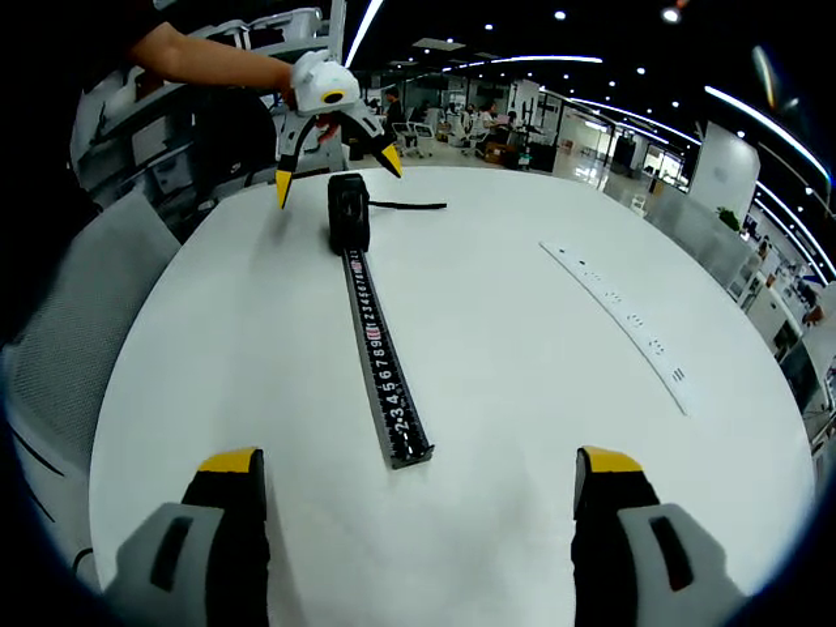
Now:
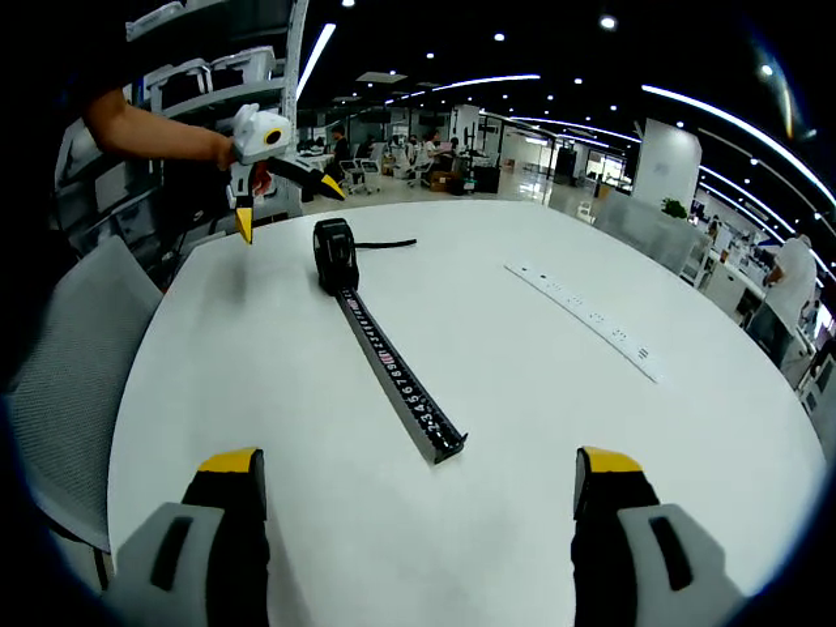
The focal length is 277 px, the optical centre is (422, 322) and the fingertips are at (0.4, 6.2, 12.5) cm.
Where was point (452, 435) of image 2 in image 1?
[420, 441]
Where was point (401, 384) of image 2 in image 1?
[380, 367]
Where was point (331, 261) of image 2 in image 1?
[338, 218]
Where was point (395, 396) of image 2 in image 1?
[369, 379]
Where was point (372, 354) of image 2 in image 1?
[359, 327]
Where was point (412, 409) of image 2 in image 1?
[382, 399]
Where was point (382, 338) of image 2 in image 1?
[375, 309]
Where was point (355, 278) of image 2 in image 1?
[366, 239]
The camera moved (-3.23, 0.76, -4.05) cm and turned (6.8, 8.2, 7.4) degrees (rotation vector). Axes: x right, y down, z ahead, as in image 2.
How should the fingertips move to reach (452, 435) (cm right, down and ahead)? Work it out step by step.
Same point in image 1: (420, 441)
Lens distortion: small
Corrected for the turn = (420, 441) rotated by (-6.8, -8.2, -7.4) degrees = (398, 485)
Disparity in x = 398 - 452 = -54 px
Pixels from centre = 398 - 422 = -24 px
Depth = (focal length * move right - pixels from centre * move ahead) / disparity = (277 * (-3.23) - (-24) * (-4.05)) / (-54) = (-894.71 - 97.2) / (-54) = -991.91 / (-54) = 18.4 cm
Right of the camera: about 2.1 cm
Down from the camera: about 8.0 cm
Offset = (right, down, depth) - fingertips = (2.1, 8.0, 18.4) - (0.4, 6.2, 12.5) = (1.7, 1.8, 5.9) cm
Between the fingers? no
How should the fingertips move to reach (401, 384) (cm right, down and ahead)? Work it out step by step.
Same point in image 1: (380, 367)
Lens distortion: small
Corrected for the turn = (380, 367) rotated by (-6.8, -8.2, -7.4) degrees = (345, 412)
Disparity in x = 345 - 401 = -56 px
Pixels from centre = 345 - 422 = -77 px
Depth = (focal length * move right - pixels from centre * move ahead) / disparity = (277 * (-3.23) - (-77) * (-4.05)) / (-56) = (-894.71 - 311.85) / (-56) = -1206.56 / (-56) = 21.5 cm
Right of the camera = (x - centre x) * depth / focal length = (401 - 422) * 21.5 / 277 = -1.6 cm
Down from the camera = (y - centre y) * depth / focal length = (384 - 322) * 21.5 / 277 = 4.8 cm
Offset = (right, down, depth) - fingertips = (-1.6, 4.8, 21.5) - (0.4, 6.2, 12.5) = (-2.0, -1.4, 9.0) cm
Between the fingers? no
